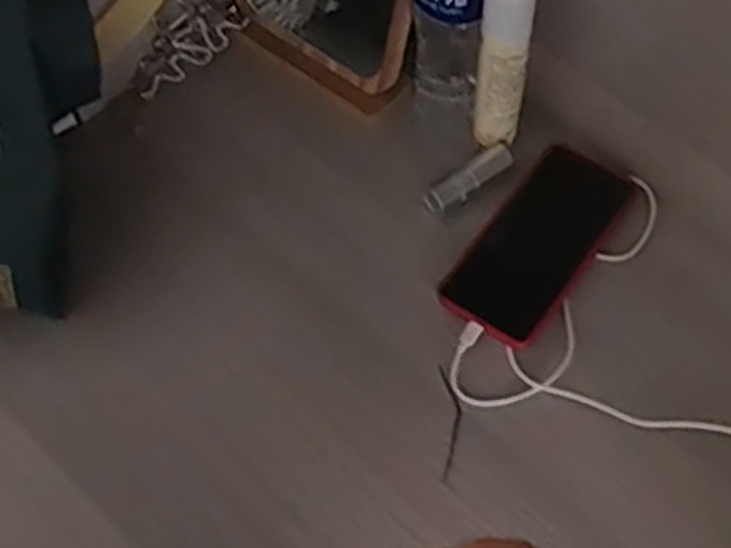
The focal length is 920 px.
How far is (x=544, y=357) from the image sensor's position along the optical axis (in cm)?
62.0

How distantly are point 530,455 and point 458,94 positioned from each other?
277 mm

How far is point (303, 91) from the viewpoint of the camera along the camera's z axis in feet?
2.348

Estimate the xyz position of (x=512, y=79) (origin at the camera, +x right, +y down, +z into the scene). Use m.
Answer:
(0.101, -0.132, 0.627)

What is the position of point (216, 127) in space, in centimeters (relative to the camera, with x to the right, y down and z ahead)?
(-11.2, -11.1, 71.8)

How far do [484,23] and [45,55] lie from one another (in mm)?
275

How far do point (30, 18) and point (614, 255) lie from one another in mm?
409

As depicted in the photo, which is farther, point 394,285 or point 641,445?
point 394,285

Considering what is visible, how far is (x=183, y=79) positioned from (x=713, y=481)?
1.599 feet

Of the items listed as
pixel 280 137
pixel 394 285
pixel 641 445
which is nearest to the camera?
pixel 641 445

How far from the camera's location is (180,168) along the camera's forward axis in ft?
2.292

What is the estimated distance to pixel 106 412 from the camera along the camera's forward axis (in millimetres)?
598

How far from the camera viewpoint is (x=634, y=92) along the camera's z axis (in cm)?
69.0

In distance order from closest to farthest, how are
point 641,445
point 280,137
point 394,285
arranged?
point 641,445 → point 394,285 → point 280,137

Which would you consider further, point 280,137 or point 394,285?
point 280,137

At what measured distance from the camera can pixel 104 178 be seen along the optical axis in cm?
69.2

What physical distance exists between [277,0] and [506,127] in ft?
0.793

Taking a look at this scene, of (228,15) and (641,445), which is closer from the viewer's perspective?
(641,445)

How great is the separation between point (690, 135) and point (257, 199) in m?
0.320

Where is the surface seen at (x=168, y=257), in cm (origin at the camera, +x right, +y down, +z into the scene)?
(-13.3, -1.1, 64.0)

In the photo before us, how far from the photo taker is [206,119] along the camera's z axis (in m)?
0.722

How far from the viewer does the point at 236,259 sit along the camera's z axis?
644 mm

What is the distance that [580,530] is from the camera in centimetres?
56.3
